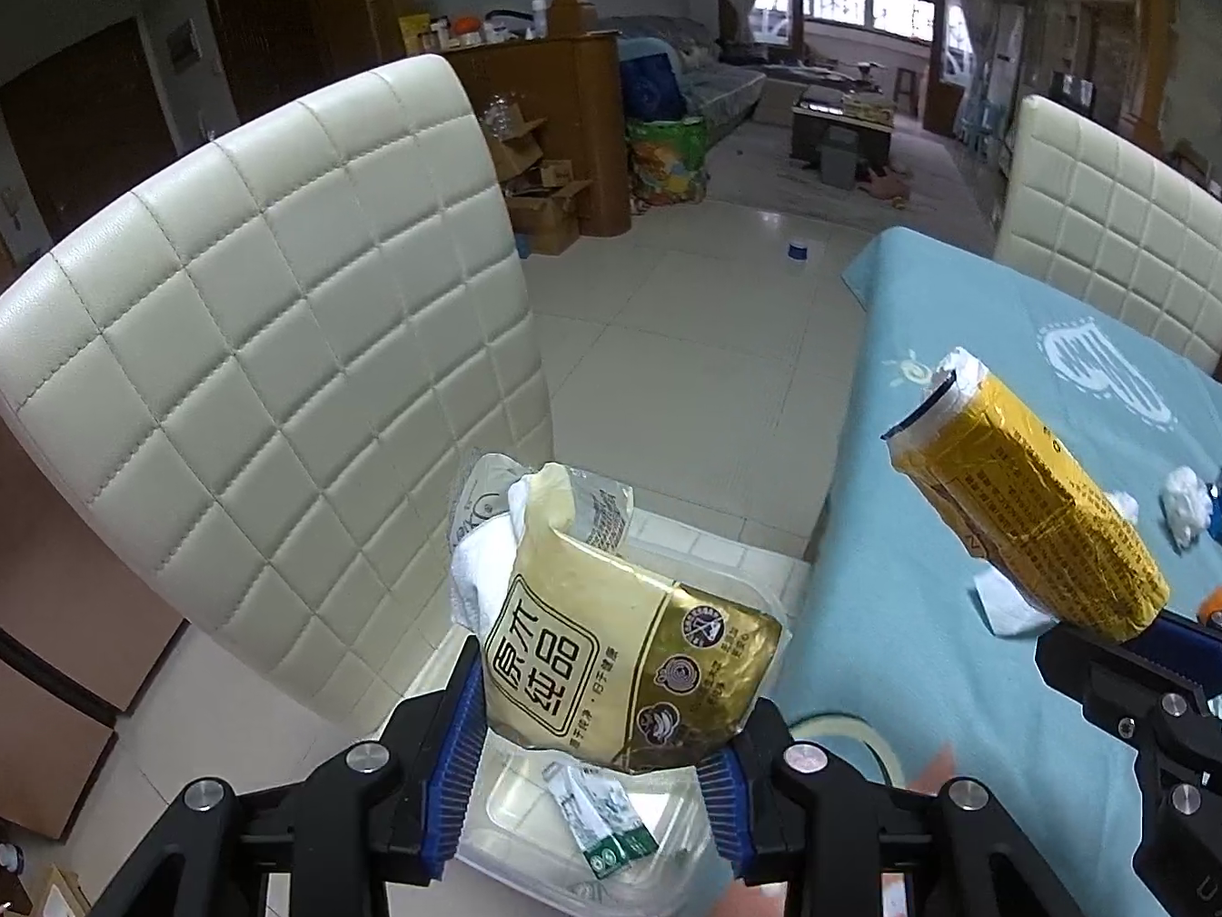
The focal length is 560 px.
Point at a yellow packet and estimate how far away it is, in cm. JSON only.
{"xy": [618, 665], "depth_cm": 8.4}
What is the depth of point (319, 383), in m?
0.337
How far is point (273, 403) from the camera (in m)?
0.309
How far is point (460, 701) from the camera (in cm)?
9.3
